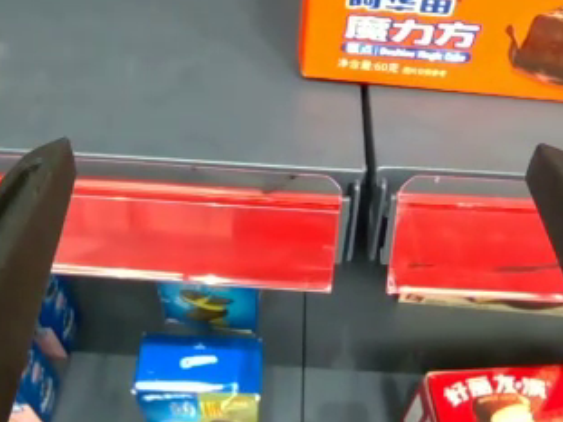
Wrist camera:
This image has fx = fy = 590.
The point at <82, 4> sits 27.7 centimetres from the camera.
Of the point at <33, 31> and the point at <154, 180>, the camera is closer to the point at <154, 180>.
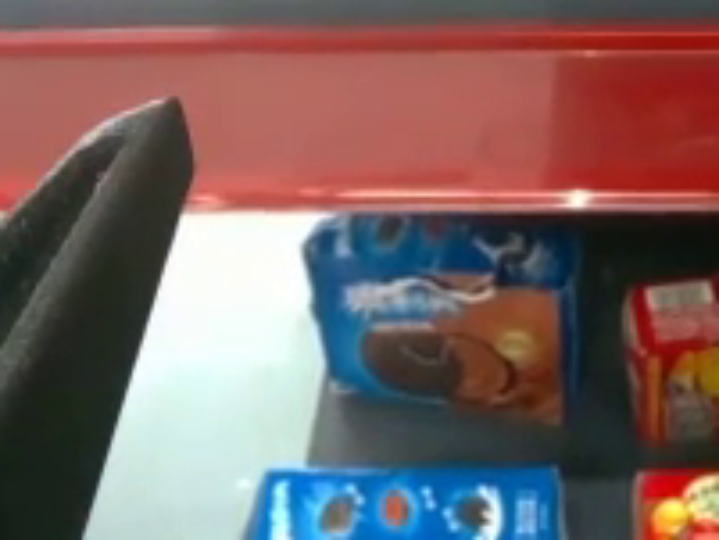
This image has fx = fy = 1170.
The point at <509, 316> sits 53.9 centimetres from the camera.
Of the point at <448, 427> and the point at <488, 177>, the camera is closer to the point at <488, 177>.
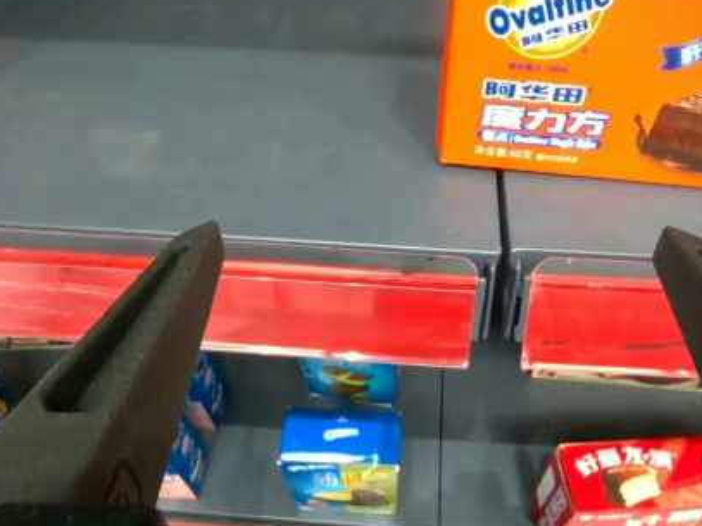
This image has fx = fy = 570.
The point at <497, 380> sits 62.0 centimetres from the camera.
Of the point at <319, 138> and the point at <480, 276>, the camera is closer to the point at <480, 276>.
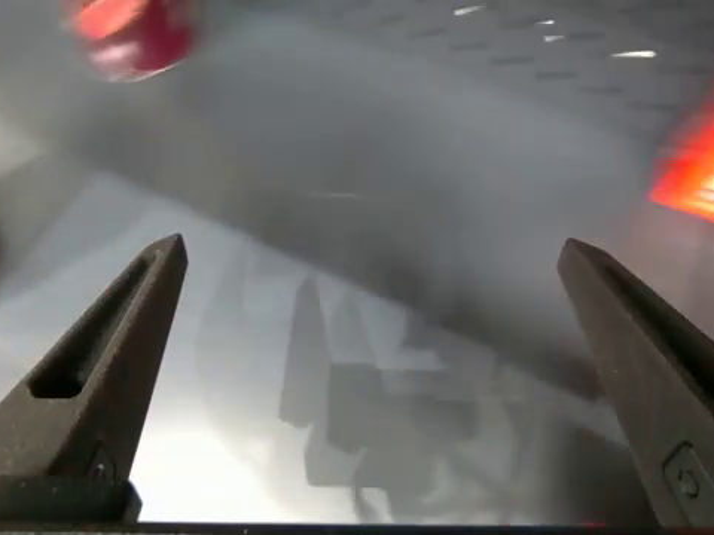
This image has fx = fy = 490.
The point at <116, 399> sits 8.2 centimetres from the camera.
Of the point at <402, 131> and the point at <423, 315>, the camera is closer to the point at <423, 315>.
